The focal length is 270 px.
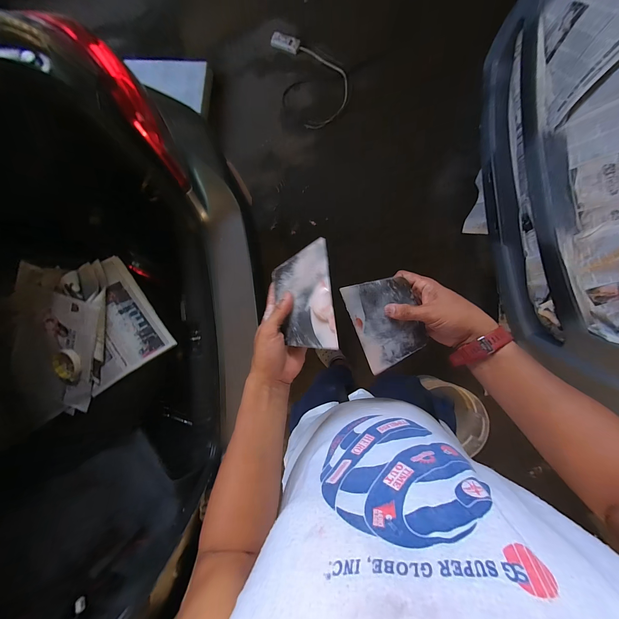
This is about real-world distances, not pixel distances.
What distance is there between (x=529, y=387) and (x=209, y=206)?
0.878m

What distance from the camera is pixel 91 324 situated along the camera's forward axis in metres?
0.744

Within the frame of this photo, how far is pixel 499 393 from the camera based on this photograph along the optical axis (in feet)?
1.158

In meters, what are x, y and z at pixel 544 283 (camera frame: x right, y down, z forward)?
(0.657, -0.073, 0.753)

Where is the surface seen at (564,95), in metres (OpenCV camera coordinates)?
(0.584, -0.491, 0.618)

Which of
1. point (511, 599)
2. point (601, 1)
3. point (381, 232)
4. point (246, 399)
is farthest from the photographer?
point (381, 232)

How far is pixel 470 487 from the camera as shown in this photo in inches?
10.15

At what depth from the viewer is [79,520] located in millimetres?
719

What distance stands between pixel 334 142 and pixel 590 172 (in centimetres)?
101.5

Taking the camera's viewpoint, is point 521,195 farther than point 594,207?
Yes

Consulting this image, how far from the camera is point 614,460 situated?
28.6cm

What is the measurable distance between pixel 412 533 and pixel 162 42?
2.648 m

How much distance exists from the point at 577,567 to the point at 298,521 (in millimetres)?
208

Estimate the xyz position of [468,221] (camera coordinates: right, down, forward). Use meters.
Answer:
(0.661, -0.365, 1.120)

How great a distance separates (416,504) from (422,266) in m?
1.186

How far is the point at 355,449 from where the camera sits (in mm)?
348

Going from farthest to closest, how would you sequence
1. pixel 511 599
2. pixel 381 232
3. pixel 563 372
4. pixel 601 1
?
pixel 381 232, pixel 563 372, pixel 601 1, pixel 511 599

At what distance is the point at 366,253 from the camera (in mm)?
1394

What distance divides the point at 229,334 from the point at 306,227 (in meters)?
0.835

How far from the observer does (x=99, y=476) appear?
771 mm

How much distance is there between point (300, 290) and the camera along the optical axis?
38.4 cm

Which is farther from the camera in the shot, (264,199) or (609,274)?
(264,199)

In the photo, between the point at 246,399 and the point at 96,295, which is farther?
the point at 96,295
